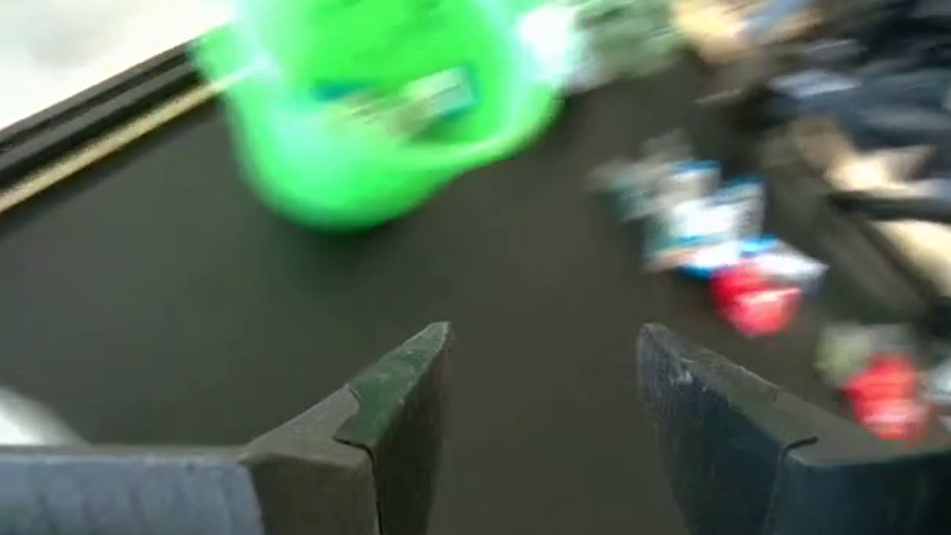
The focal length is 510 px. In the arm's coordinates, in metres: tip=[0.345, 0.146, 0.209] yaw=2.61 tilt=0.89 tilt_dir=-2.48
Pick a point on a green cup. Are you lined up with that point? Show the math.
Green cup: at (377, 102)
Where the gripper would land if it went straight down: (366, 450)
Error right in the image ≈ -0.026 m (as if seen from straight overhead; perspective puts the point's pixel right of the landing spot)
Error up in the image ≈ 0.224 m
Image right, in the arm's axes = (cos(yaw), sin(yaw)) = (cos(2.61), sin(2.61)) = (-0.862, 0.507)
Image up, in the arm's axes = (-sin(yaw), cos(yaw)) = (-0.507, -0.862)
Move = error right × image right + error up × image up = -0.026 × (-0.862, 0.507) + 0.224 × (-0.507, -0.862) = (-0.091, -0.206) m
Target = tip + move = (0.345, 0.146) + (-0.091, -0.206) = (0.254, -0.060) m
Distance to move = √((-0.091)² + (-0.206)²) = 0.225 m
Lined up (within 0.02 m)? 0.225 ≥ 0.02, so no
